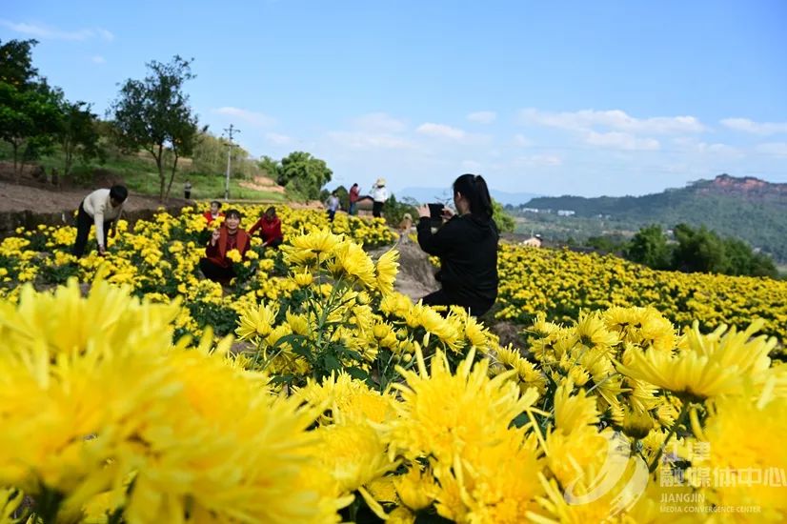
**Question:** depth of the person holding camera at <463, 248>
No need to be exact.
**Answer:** around 172 inches

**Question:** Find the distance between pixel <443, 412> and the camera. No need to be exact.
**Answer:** around 59 inches

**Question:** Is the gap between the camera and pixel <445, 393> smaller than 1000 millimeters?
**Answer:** no

